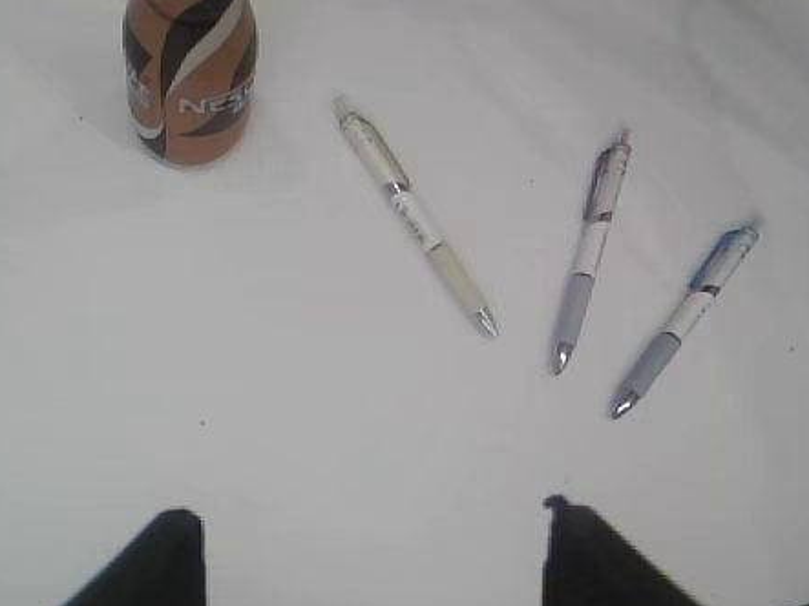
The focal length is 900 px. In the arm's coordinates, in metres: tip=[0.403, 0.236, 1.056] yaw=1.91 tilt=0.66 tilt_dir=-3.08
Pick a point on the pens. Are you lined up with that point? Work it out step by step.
Pens: pixel (417, 221)
Going straight down, the gripper lands at: (227, 577)
Gap right in the picture: about 0.086 m
Gap up in the picture: about 0.175 m
Picture right, in the arm's axes = (cos(yaw), sin(yaw)) = (cos(1.91), sin(1.91)) = (-0.333, 0.943)
Picture up, in the arm's axes = (-sin(yaw), cos(yaw)) = (-0.943, -0.333)
Move = gap right * picture right + gap up * picture up = 0.086 * (-0.333, 0.943) + 0.175 * (-0.943, -0.333) = (-0.194, 0.023) m
New position = tip + move = (0.403, 0.236) + (-0.194, 0.023) = (0.209, 0.259) m
Distance to move = sqrt((-0.194)^2 + 0.023^2) = 0.195 m
Lined up (within 0.02 m)? 0.195 >= 0.02, so no
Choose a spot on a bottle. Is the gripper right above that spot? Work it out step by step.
Bottle: pixel (190, 46)
Going straight down, the gripper lands at: (227, 577)
Gap right in the picture: about -0.030 m
Gap up in the picture: about 0.203 m
Picture right, in the arm's axes = (cos(yaw), sin(yaw)) = (cos(1.91), sin(1.91)) = (-0.333, 0.943)
Picture up, in the arm's axes = (-sin(yaw), cos(yaw)) = (-0.943, -0.333)
Move = gap right * picture right + gap up * picture up = -0.030 * (-0.333, 0.943) + 0.203 * (-0.943, -0.333) = (-0.181, -0.096) m
New position = tip + move = (0.403, 0.236) + (-0.181, -0.096) = (0.222, 0.140) m
Distance to move = sqrt((-0.181)^2 + (-0.096)^2) = 0.205 m
Lined up (within 0.02 m)? 0.205 >= 0.02, so no
